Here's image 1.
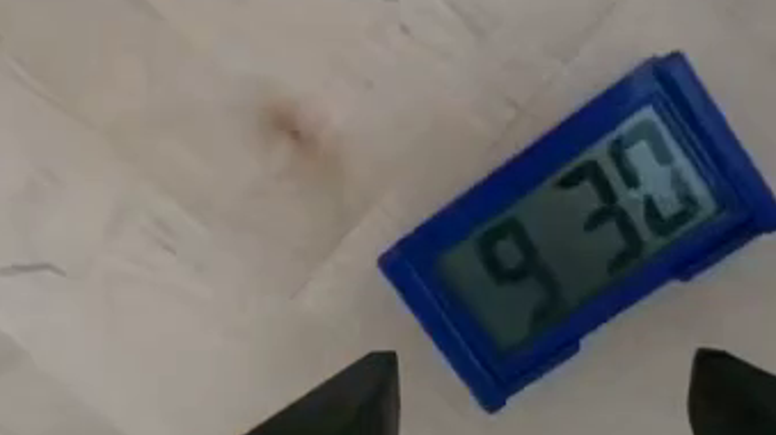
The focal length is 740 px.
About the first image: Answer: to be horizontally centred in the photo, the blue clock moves left.
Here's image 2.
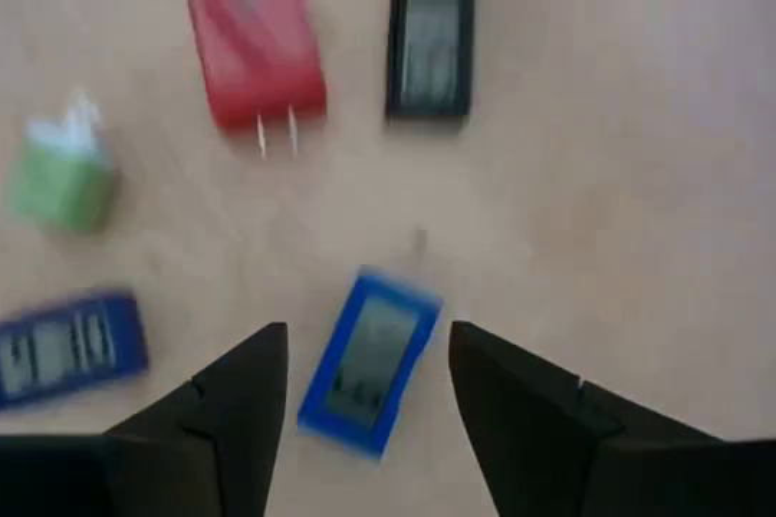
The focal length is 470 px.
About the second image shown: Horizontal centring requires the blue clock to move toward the right.
